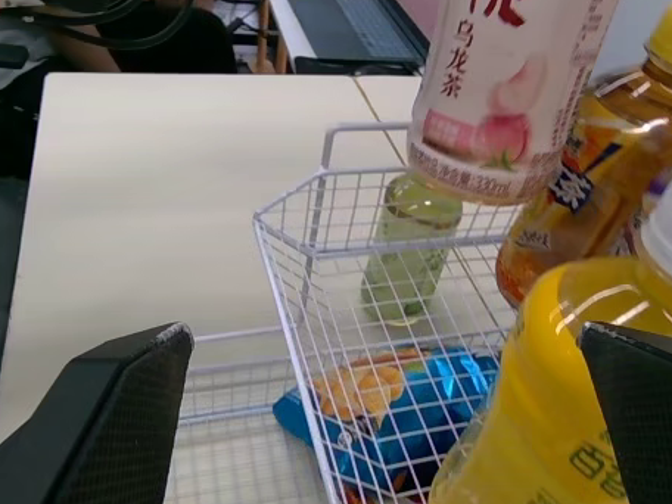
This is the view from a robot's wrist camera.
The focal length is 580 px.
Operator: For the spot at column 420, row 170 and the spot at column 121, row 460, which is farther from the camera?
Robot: The spot at column 420, row 170
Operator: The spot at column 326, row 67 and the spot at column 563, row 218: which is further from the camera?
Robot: The spot at column 326, row 67
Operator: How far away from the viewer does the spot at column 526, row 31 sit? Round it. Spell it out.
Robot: Twenty-two centimetres
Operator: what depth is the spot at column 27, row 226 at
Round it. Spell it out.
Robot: Fifty-five centimetres
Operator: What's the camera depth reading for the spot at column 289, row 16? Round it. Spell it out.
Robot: One hundred thirty-one centimetres
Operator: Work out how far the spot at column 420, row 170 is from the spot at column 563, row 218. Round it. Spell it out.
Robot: Seven centimetres
